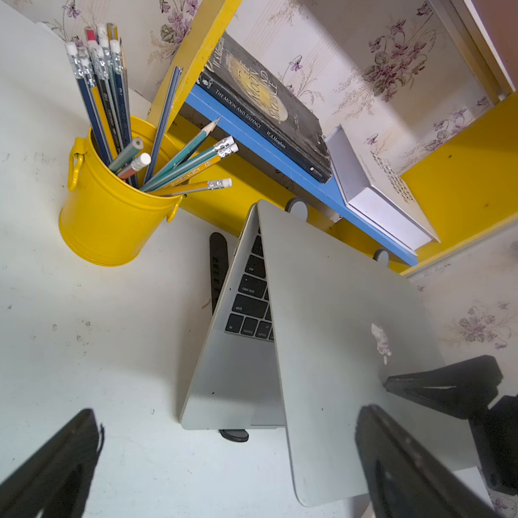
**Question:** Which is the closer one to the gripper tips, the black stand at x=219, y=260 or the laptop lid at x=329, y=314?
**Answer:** The laptop lid is nearest.

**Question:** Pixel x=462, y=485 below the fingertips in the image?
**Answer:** Yes.

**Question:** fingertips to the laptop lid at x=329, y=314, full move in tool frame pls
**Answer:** In the tool frame, the offset from the fingertips to the laptop lid at x=329, y=314 is 83 mm to the right, 66 mm down and 137 mm forward.

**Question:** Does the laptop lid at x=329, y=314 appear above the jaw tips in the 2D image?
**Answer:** Yes.

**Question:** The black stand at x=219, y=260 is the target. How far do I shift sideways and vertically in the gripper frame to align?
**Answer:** You'd move 19 mm to the left and 106 mm down.

